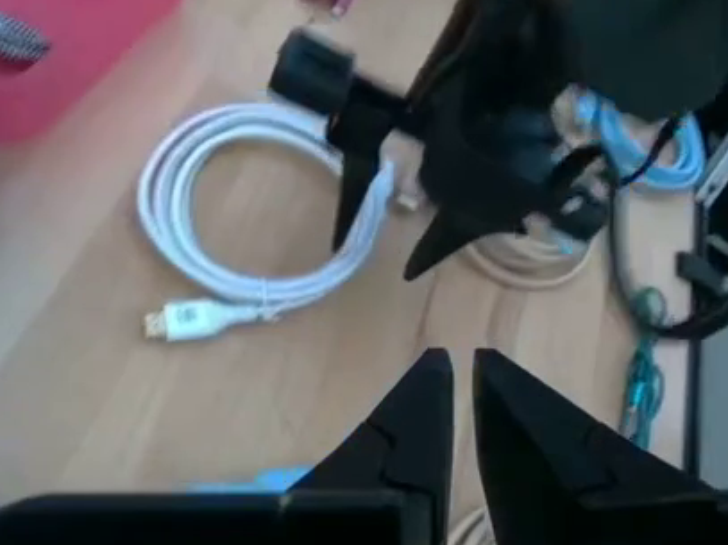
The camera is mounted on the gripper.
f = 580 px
Tell me which of the point at (18,113) and the point at (614,22) sits nearer to the lens.
=> The point at (614,22)
How much distance separates the camera from the point at (263,377)?
=> 318 mm
100 mm — is the point at (299,47) closer than that to the camera?
=> No
Verify: the point at (294,360) has smaller depth from the camera than the point at (596,354).
=> Yes
Range to the point at (135,411)?
=> 288 mm
Kindly provide the distance between the point at (614,22) and the point at (299,47).
=> 137 mm
